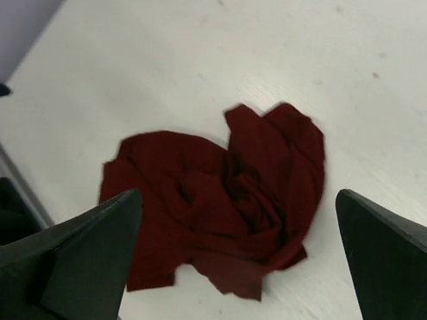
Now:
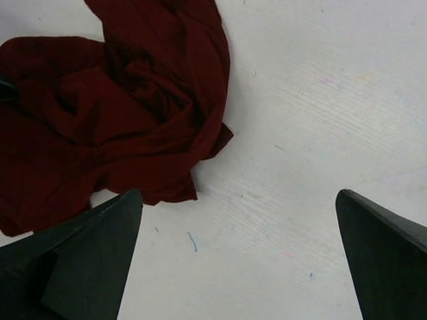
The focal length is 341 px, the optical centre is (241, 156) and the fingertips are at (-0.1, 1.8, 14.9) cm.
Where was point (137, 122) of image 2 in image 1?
[233, 228]
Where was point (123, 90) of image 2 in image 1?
[229, 198]
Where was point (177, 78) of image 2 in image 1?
[275, 199]
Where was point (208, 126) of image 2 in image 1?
[288, 246]
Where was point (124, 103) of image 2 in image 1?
[228, 211]
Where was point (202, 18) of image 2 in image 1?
[309, 155]
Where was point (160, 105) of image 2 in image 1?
[255, 218]
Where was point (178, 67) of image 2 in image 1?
[278, 190]
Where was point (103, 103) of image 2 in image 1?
[212, 206]
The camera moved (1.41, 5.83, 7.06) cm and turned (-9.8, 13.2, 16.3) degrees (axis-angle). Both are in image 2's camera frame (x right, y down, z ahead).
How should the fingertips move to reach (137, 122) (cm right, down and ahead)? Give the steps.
Same point in image 1: (233, 228)
Lens distortion: small
With the camera's turn undone = (233, 228) rotated by (9.8, -13.2, -16.3) degrees = (167, 181)
Shift in y = 181 - 122 = 59 px
Pixels from centre = 181 - 156 = 25 px
Depth = (focal length · move down - pixels from centre · move ahead) / shift = (341 · 5.83 - 25 · 7.06) / 59 = (1988.03 - 176.5) / 59 = 1811.53 / 59 = 30.7 cm
Right of the camera = (x - centre x) · depth / focal length = (137 - 241) · 30.7 / 341 = -9.4 cm
Down from the camera = (y - centre y) · depth / focal length = (122 - 156) · 30.7 / 341 = -3.1 cm
From the fingertips = (right, down, depth) - fingertips = (-9.4, -3.1, 30.7) - (-0.1, 1.8, 14.9) = (-9.3, -4.9, 15.8) cm
Between the fingers? no
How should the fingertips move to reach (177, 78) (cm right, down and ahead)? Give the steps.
Same point in image 1: (275, 199)
Lens distortion: small
With the camera's turn undone = (275, 199) rotated by (9.8, -13.2, -16.3) degrees = (199, 141)
Shift in y = 141 - 78 = 63 px
Pixels from centre = 141 - 156 = -15 px
Depth = (focal length · move down - pixels from centre · move ahead) / shift = (341 · 5.83 - (-15) · 7.06) / 63 = (1988.03 - (-105.9)) / 63 = 2093.93 / 63 = 33.2 cm
Right of the camera = (x - centre x) · depth / focal length = (177 - 241) · 33.2 / 341 = -6.2 cm
Down from the camera = (y - centre y) · depth / focal length = (78 - 156) · 33.2 / 341 = -7.6 cm
From the fingertips = (right, down, depth) - fingertips = (-6.2, -7.6, 33.2) - (-0.1, 1.8, 14.9) = (-6.1, -9.4, 18.3) cm
Between the fingers? no
